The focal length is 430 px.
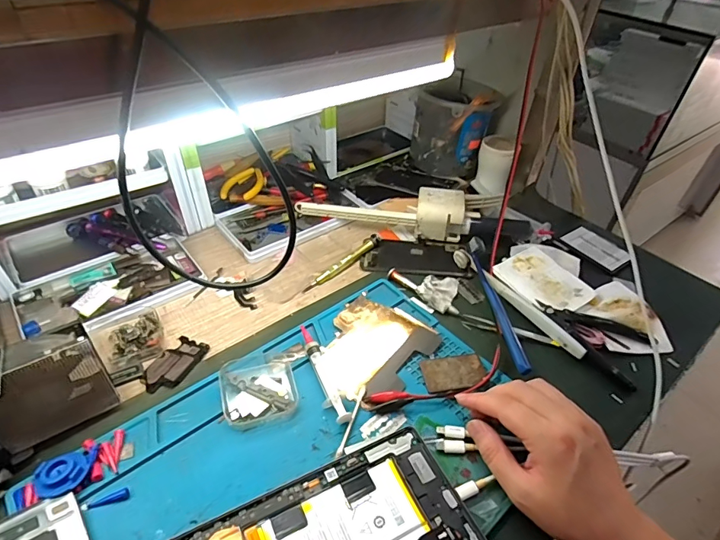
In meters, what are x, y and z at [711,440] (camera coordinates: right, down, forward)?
(0.974, 0.474, 1.160)

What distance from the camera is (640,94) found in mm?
1103

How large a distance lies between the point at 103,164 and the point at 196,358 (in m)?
0.242

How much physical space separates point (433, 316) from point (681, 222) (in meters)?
2.452

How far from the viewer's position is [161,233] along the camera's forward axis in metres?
0.536

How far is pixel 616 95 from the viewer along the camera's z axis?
1.168 metres

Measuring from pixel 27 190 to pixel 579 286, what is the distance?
600 millimetres

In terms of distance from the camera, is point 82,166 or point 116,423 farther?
point 82,166

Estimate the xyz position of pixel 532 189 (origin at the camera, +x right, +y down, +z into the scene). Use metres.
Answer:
(0.266, -0.124, 0.658)

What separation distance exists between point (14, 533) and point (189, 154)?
0.382m

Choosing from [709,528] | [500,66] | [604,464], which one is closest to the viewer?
[604,464]

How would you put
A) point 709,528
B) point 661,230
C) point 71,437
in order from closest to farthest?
point 71,437 → point 709,528 → point 661,230

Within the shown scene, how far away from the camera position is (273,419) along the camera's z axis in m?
0.367

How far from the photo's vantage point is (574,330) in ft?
1.432

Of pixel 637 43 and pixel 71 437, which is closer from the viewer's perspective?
pixel 71 437

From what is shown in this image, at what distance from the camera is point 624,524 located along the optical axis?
0.280 meters

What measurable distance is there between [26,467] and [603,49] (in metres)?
2.220

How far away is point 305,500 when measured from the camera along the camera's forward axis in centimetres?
31.5

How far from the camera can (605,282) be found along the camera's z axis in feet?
1.683

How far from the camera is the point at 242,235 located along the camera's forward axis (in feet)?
1.862

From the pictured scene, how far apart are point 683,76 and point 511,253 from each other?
829mm

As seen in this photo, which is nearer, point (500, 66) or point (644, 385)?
point (644, 385)

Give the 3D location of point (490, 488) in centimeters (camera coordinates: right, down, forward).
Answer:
(10.1, 16.9, 32.5)
